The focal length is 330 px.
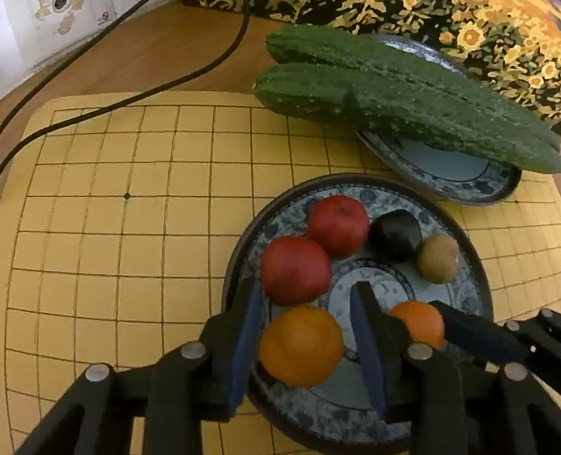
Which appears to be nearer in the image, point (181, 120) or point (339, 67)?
point (339, 67)

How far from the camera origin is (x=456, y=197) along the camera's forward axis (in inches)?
7.01

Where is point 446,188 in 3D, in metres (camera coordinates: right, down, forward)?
(0.108, -0.024, 0.190)

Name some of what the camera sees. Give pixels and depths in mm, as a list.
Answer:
- dark plum (395,235): 154 mm
- larger orange (301,354): 117 mm
- wooden tabletop (169,41): 226 mm
- round blue-patterned plate (468,268): 169 mm
- brownish kiwi-like fruit (437,259): 152 mm
- smaller orange (418,324): 130 mm

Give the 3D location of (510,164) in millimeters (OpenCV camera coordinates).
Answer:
(162, -43, 184)

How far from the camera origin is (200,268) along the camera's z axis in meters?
0.157

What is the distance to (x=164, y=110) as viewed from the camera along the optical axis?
0.191 metres

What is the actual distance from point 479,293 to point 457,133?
0.315 ft

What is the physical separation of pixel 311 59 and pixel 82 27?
0.199 metres

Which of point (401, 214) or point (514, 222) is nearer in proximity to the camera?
point (401, 214)

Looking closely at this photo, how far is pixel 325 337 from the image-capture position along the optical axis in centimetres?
12.1

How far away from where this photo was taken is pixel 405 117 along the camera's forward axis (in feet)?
0.518

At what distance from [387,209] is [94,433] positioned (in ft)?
0.569

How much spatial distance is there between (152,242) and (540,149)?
26.7 centimetres

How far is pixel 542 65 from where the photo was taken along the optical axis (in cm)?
21.9

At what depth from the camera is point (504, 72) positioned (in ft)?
0.810

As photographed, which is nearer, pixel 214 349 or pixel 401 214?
pixel 214 349

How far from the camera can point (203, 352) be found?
8.0 cm
